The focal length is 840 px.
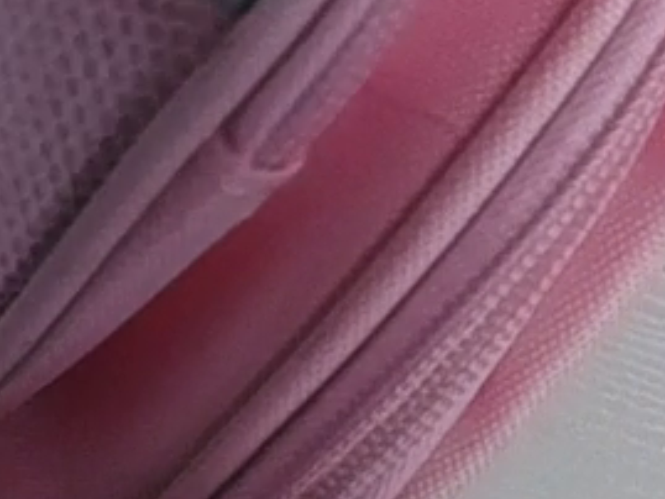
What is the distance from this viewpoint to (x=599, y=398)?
172 millimetres

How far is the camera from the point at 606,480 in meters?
0.176

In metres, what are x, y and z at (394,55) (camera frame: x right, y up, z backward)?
(0.006, 0.018, -0.080)

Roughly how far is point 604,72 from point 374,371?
3.8 centimetres

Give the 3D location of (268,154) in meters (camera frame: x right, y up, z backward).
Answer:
(-0.006, 0.009, -0.081)

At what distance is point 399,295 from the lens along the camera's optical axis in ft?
0.271

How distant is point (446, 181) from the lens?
81mm

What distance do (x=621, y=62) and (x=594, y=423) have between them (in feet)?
0.358

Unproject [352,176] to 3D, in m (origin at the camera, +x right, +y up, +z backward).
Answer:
(0.002, 0.007, -0.082)

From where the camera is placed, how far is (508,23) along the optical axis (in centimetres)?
8.1

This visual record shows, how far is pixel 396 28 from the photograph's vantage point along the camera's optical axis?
3.12 inches

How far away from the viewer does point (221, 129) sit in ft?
0.258

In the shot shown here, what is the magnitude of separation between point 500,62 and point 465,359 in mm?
29

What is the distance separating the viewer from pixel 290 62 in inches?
3.04

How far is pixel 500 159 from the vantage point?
0.081 m
